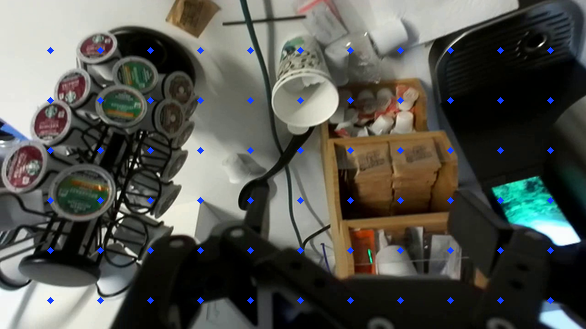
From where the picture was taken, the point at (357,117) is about 57 centimetres away.
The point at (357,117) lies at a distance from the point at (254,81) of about 18 centimetres.
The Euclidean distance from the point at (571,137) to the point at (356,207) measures 28 centimetres.
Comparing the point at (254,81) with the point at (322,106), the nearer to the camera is the point at (322,106).
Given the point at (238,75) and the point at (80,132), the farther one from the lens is the point at (238,75).
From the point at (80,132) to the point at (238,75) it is 26 centimetres.
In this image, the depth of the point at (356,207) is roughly 52 centimetres.
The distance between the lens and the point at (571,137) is 41 centimetres.
